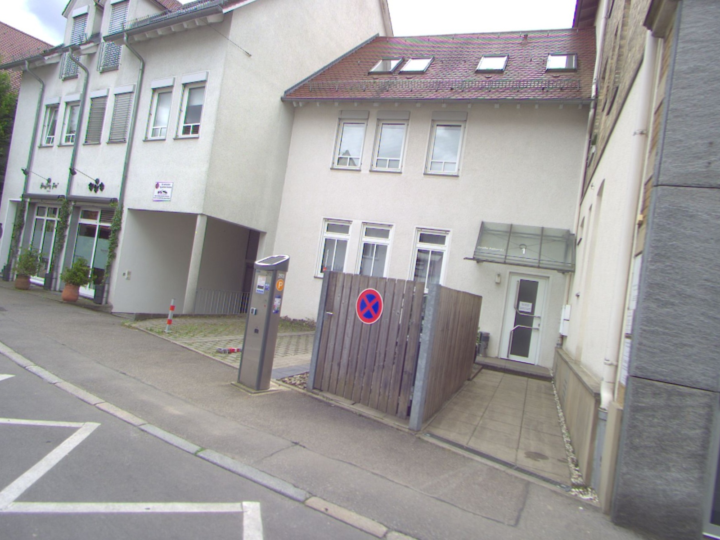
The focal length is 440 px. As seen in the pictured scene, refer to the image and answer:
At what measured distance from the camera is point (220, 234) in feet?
52.9

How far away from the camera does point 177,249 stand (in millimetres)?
14650

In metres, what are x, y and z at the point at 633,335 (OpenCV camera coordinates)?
(2.39, 0.56, 3.87)

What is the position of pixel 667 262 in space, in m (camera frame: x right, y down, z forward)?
(2.34, -0.05, 3.38)

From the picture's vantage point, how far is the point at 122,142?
13.5 metres

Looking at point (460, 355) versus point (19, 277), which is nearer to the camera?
point (460, 355)

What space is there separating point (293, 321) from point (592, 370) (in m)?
8.87

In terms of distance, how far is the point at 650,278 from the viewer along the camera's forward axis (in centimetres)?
341

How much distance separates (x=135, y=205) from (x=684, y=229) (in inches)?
519

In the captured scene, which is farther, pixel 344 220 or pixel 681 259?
pixel 344 220

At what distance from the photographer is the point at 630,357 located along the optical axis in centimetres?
382

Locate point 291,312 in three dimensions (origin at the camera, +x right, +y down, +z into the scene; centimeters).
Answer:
(-209, 127, 1353)

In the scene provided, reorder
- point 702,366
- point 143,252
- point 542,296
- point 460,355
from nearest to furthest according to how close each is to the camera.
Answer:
point 702,366 → point 460,355 → point 542,296 → point 143,252

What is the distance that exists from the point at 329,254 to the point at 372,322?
8.25 meters

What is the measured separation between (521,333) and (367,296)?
7.32 meters

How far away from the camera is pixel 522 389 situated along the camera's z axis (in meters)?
8.45

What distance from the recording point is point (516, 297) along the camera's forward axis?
37.5 feet

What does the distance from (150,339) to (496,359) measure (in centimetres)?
810

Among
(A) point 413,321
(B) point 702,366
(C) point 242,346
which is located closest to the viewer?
(B) point 702,366

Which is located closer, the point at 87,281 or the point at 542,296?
the point at 542,296

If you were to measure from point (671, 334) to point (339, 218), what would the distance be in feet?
34.7

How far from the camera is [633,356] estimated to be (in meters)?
3.72

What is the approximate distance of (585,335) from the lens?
297 inches
